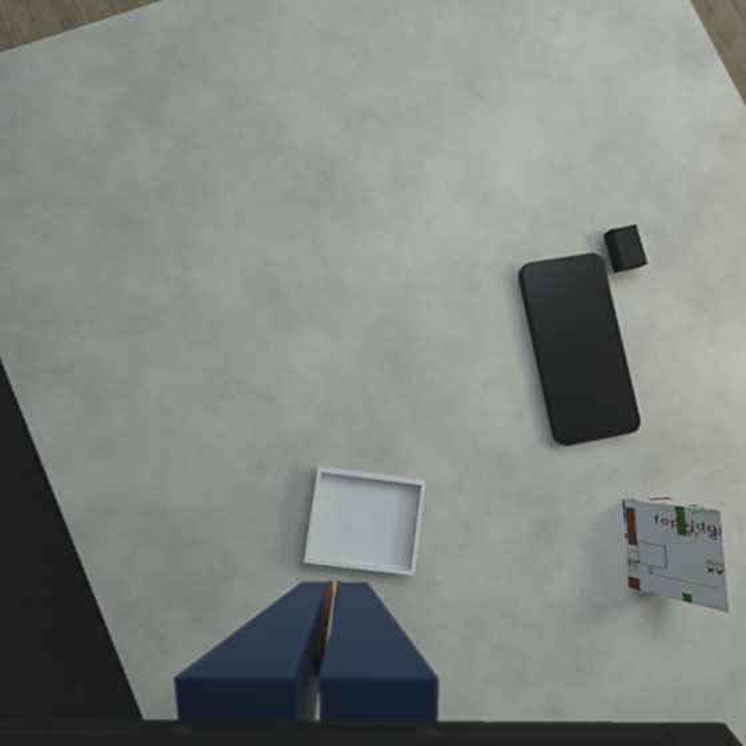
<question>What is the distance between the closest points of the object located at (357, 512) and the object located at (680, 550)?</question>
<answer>~15.7 centimetres.</answer>
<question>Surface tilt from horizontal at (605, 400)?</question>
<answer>~0 degrees.</answer>
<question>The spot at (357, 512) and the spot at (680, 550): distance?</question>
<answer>~23.0 centimetres.</answer>
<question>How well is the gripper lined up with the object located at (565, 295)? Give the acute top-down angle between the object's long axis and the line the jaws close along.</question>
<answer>~79 degrees.</answer>
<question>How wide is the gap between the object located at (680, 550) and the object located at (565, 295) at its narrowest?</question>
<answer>~4.9 centimetres.</answer>
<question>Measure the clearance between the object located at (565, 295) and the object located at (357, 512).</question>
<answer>~10.6 centimetres.</answer>
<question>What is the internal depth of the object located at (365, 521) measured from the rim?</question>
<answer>~0.8 centimetres.</answer>
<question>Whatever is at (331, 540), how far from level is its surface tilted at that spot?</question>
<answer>~0 degrees.</answer>
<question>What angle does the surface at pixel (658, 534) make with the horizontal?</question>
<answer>~52 degrees.</answer>
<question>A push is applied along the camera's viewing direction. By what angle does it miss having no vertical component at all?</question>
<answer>~83 degrees.</answer>
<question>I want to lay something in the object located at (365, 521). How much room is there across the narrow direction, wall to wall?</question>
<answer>~6.0 centimetres.</answer>
